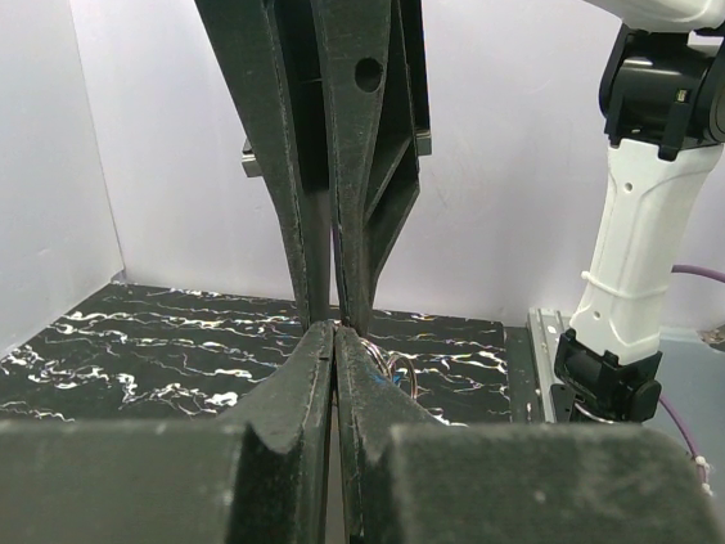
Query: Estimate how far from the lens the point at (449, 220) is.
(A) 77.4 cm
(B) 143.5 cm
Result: A
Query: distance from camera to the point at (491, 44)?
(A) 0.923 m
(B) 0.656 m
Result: B
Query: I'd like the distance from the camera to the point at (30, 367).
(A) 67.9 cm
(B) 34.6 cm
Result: A
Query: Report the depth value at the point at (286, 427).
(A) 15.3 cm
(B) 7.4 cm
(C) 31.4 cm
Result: B
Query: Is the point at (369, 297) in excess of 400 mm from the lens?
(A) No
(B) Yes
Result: A
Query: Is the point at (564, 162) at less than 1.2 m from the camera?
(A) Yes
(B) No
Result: A
